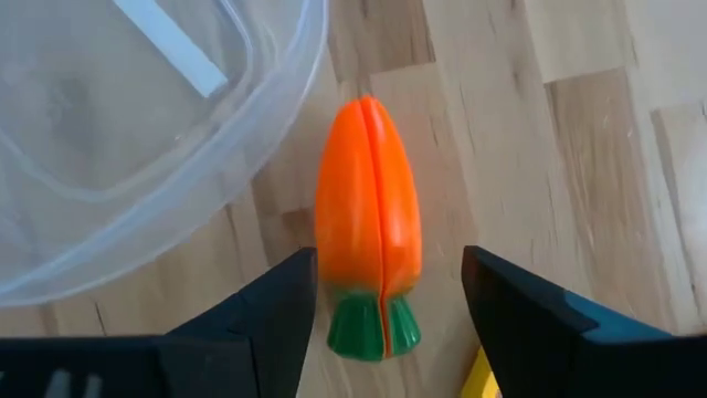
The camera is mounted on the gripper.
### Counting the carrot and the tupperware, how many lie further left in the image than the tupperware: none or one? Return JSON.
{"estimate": "none"}

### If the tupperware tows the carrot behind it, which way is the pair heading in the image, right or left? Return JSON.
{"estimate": "left"}

